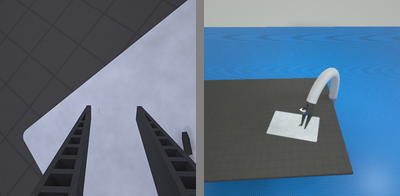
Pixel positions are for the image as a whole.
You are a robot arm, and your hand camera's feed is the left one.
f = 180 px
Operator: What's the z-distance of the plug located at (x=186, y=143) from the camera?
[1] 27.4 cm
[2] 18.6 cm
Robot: [2]
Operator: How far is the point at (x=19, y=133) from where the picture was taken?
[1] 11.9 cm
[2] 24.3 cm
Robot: [2]
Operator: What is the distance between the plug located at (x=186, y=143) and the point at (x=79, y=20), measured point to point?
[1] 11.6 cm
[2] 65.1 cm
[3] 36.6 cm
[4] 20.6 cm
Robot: [4]
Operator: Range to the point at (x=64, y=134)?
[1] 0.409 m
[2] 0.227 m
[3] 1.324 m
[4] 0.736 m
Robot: [2]
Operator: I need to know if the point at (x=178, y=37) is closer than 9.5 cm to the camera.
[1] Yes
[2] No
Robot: [2]
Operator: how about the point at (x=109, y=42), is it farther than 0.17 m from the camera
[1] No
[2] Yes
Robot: [2]
